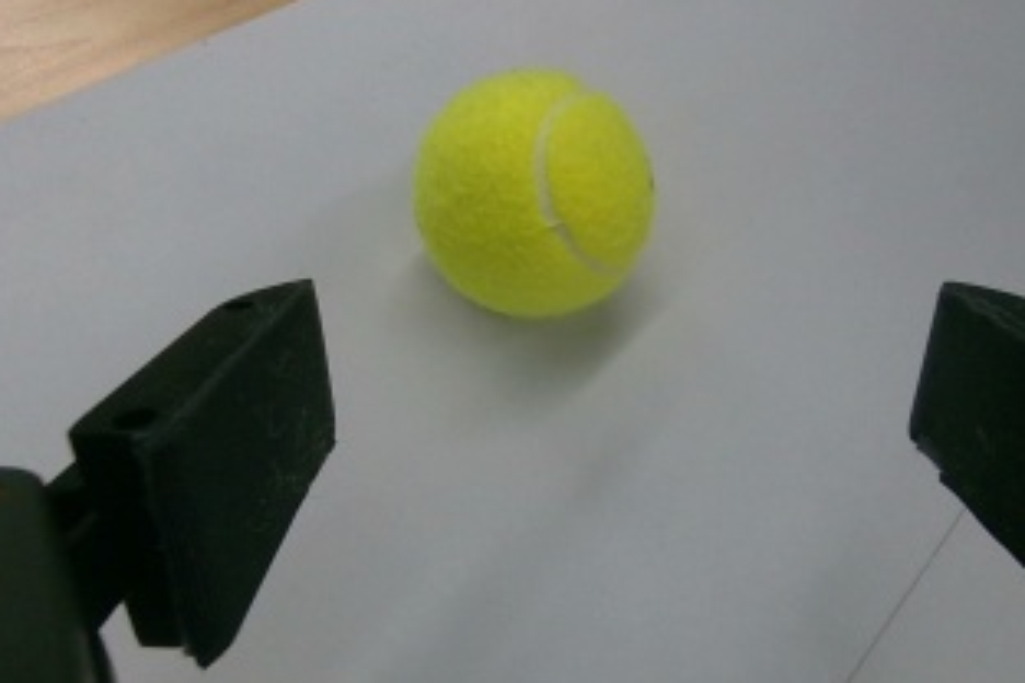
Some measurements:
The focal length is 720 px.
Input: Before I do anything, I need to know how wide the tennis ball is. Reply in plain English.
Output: I'd say 6.1 cm.
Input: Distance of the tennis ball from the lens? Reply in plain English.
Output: The depth is 16.8 cm.
